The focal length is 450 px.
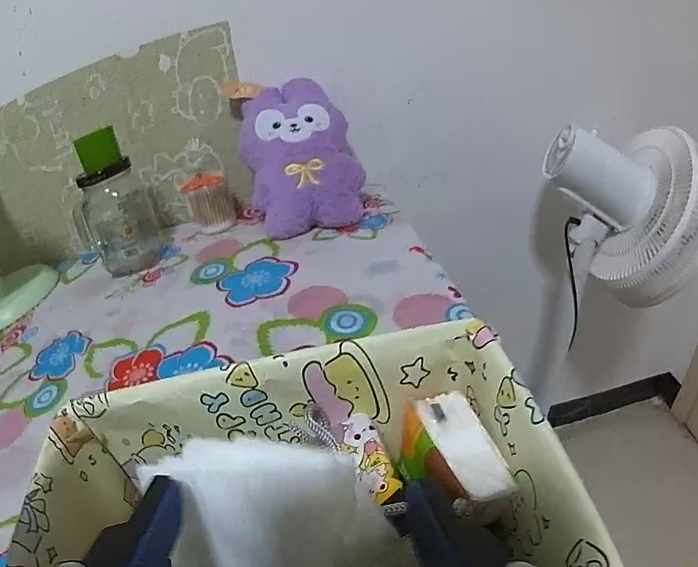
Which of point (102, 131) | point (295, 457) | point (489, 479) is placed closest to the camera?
point (295, 457)

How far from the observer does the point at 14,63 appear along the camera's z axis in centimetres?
46.0

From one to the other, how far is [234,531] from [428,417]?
0.090 metres

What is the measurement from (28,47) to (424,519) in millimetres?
722

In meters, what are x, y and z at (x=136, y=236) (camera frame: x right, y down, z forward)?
(-0.252, -0.065, 0.496)

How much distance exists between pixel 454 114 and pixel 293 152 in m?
0.282

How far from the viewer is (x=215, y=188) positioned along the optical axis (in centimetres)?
54.2

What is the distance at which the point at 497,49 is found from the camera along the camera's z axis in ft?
1.950

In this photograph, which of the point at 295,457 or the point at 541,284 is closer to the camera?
the point at 295,457

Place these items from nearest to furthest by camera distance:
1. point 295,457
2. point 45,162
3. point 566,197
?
point 295,457 < point 45,162 < point 566,197

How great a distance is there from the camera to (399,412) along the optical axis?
0.192m

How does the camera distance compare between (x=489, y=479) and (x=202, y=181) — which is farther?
(x=202, y=181)

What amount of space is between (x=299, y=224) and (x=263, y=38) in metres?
0.280

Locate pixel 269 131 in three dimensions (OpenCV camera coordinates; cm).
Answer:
(-9.1, -18.9, 51.9)

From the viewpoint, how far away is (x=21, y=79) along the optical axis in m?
0.476

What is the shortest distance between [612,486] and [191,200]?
113.6 cm

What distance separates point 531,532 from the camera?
126 millimetres

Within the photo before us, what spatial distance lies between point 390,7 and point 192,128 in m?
0.331

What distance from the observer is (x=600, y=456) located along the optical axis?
100.1 centimetres

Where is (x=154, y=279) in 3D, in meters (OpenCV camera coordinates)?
(-0.227, -0.011, 0.491)

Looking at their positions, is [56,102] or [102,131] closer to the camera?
[102,131]

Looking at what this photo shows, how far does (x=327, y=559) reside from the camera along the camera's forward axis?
0.333 ft

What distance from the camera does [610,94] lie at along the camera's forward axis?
25.31 inches
